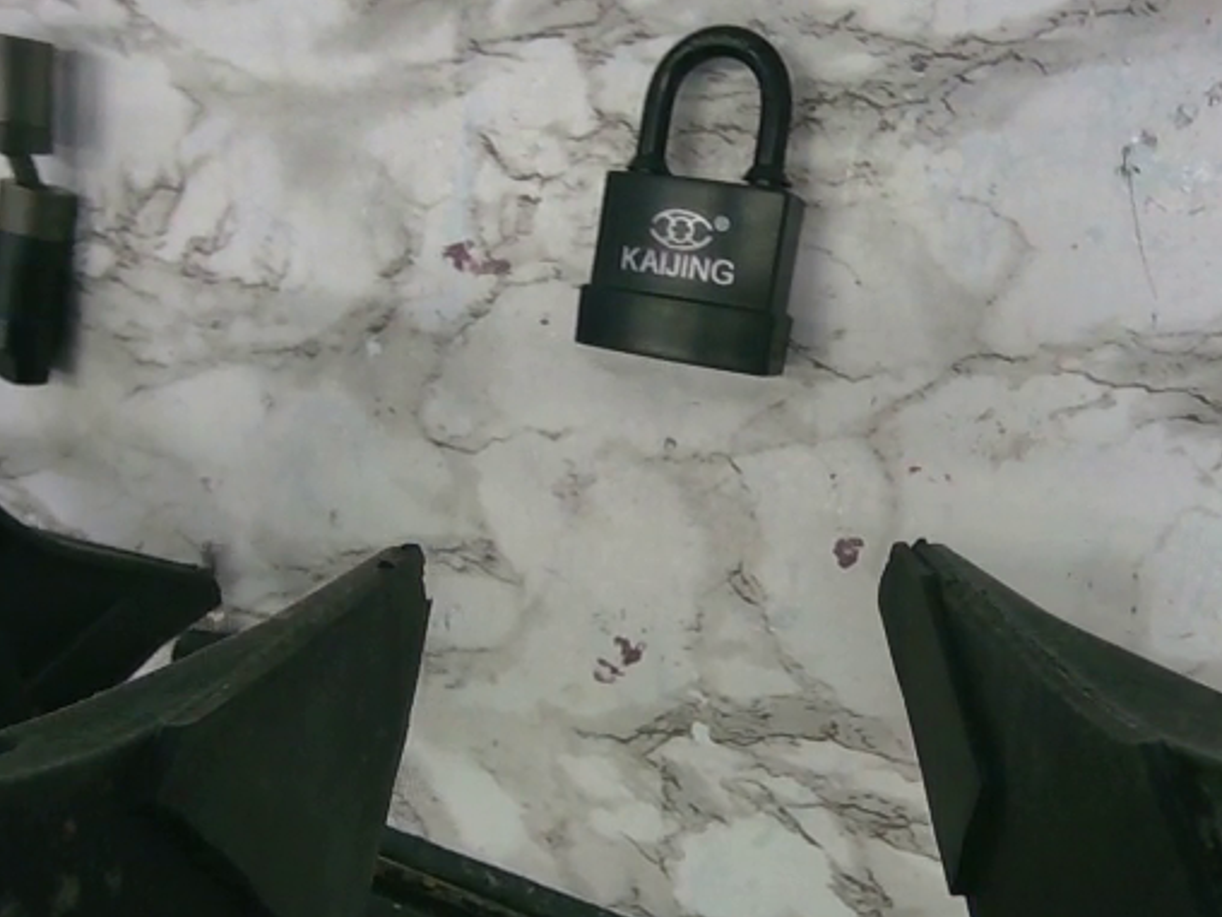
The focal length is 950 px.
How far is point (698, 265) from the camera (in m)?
0.242
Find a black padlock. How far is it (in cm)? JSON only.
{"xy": [696, 256], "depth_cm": 24.2}
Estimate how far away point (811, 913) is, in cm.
28.7
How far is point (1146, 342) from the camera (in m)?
0.230
